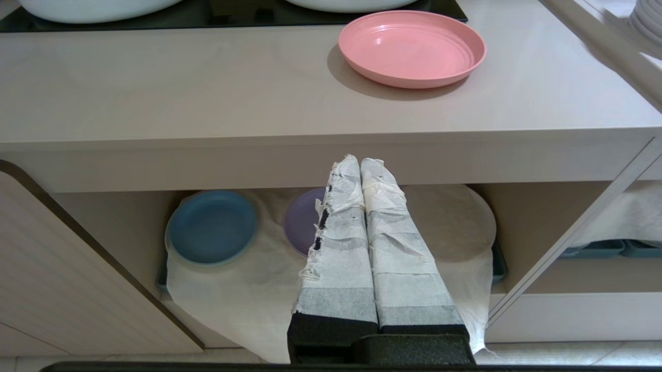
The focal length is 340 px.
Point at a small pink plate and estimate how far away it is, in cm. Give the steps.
Location: (412, 47)
Opposite edges: (337, 45), (486, 54)
Size in pixels = sqrt((486 - 337)^2 + (54 - 45)^2) = 149 px
Physical size ≈ 19.2 cm
Distance from the camera = focal length * physical size / size in pixels = 340 * 19.2 / 149 = 43.8 cm
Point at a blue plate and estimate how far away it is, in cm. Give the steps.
Location: (213, 227)
Opposite edges: (166, 227), (258, 227)
Size in pixels = 258 - 166 = 92 px
Physical size ≈ 20.0 cm
Distance from the camera = focal length * physical size / size in pixels = 340 * 20.0 / 92 = 73.9 cm
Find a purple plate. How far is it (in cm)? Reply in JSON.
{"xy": [304, 219], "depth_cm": 77.5}
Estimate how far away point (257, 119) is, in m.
0.387
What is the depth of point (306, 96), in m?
0.414
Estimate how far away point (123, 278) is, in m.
0.599
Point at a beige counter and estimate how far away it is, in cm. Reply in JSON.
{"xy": [181, 88], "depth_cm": 43.1}
